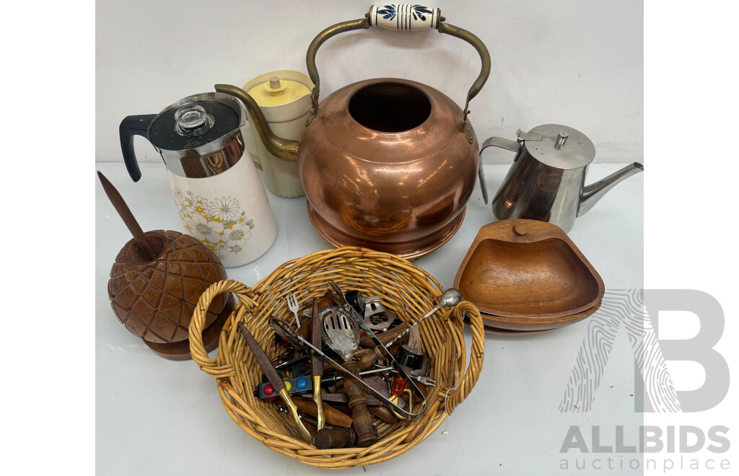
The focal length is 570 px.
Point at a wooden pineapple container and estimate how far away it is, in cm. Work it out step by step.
Location: (164, 285)
Endpoints: (99, 172), (208, 350)
Size in the image = √((208 - 99)² + (350 - 172)²) = 209 px
Actual size ≈ 26.2 cm
Depth = focal length × actual size / size in the image = 570 × 26.2 / 209 = 71.5 cm
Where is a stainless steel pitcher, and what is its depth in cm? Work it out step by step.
Location: (550, 176)
Endpoints: (480, 182), (643, 169)
Size in the image = √((643 - 480)² + (182 - 169)²) = 164 px
Actual size ≈ 23.7 cm
Depth = focal length × actual size / size in the image = 570 × 23.7 / 164 = 82.4 cm
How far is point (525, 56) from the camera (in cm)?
86.4
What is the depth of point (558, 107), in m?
0.934
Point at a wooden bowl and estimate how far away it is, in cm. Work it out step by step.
Location: (528, 272)
Endpoints: (462, 262), (604, 285)
Size in the image = √((604 - 462)² + (285 - 262)²) = 144 px
Actual size ≈ 20.8 cm
Depth = focal length × actual size / size in the image = 570 × 20.8 / 144 = 82.3 cm
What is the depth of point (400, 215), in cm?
74.9
